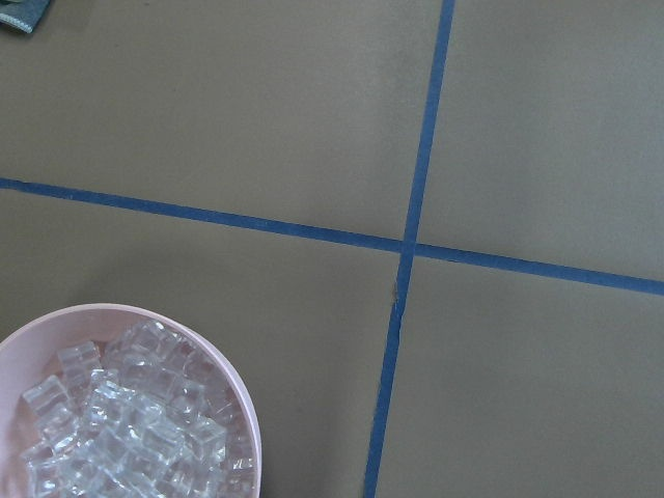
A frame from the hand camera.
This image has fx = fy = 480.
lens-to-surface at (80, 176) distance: 416 millimeters
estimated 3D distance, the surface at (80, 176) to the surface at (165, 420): 227 millimeters
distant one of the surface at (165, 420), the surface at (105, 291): The surface at (105, 291)
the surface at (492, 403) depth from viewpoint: 365 millimeters
